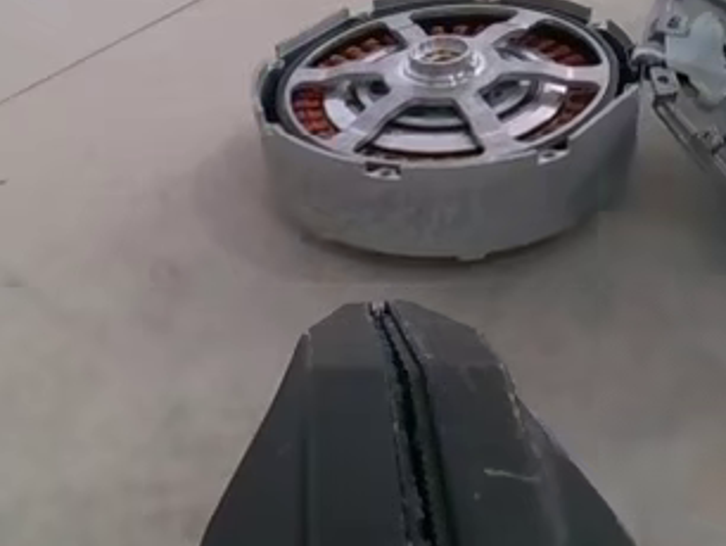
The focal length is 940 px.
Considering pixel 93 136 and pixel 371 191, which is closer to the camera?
pixel 371 191

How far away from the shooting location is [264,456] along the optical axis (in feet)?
0.230

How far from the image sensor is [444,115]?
0.222m

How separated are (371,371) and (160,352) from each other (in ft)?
0.413

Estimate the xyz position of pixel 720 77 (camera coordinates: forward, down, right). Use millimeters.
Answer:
(199, -41, 74)

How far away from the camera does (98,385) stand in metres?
0.186

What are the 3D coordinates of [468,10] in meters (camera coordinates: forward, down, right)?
(0.256, -0.072, 0.028)

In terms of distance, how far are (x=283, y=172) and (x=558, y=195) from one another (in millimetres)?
63

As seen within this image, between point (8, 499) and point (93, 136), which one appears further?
point (93, 136)

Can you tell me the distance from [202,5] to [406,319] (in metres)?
0.276

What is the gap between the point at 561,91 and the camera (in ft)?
0.731

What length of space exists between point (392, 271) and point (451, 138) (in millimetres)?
33

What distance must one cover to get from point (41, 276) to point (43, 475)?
62 millimetres

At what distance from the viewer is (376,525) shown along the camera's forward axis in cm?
6.3

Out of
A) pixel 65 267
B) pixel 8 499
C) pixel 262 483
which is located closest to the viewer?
pixel 262 483

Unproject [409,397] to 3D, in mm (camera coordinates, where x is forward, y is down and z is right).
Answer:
(73, 10, 3)

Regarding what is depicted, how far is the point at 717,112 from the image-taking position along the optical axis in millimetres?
199

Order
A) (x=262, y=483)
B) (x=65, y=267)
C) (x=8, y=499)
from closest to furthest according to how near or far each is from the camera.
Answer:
(x=262, y=483) → (x=8, y=499) → (x=65, y=267)

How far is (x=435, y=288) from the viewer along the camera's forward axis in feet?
0.676

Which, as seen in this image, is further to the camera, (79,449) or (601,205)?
(601,205)

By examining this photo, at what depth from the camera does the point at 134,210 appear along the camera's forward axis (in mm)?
237

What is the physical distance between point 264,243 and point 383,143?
37 mm

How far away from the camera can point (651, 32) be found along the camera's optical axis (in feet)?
0.713
